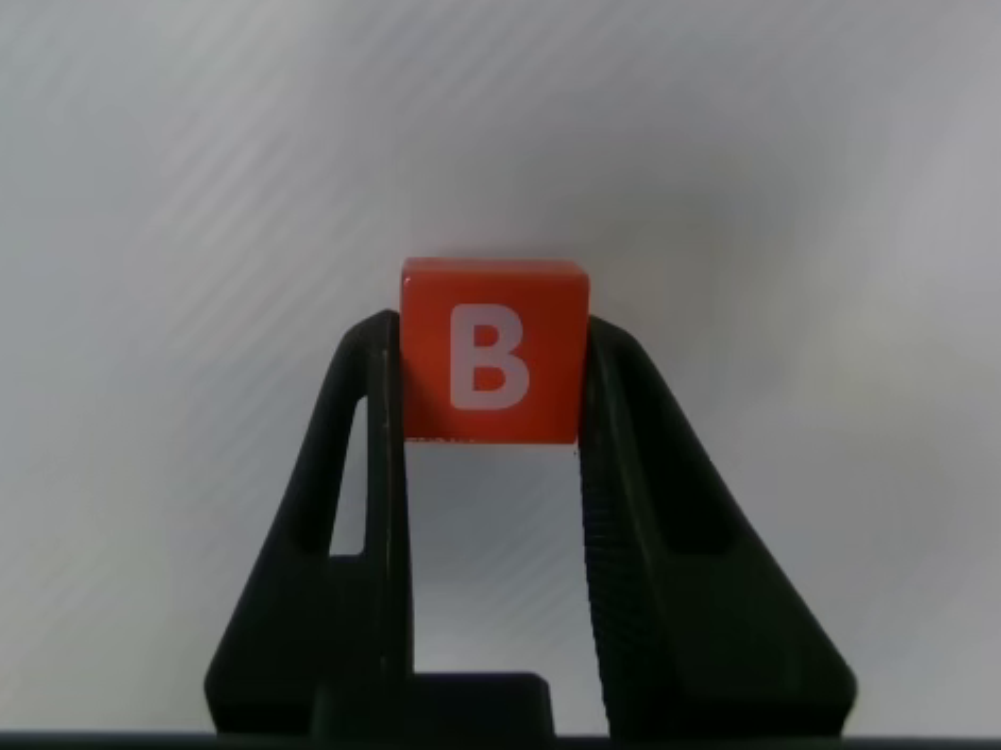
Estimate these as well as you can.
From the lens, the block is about 111 millimeters away.
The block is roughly 30 millimeters across.
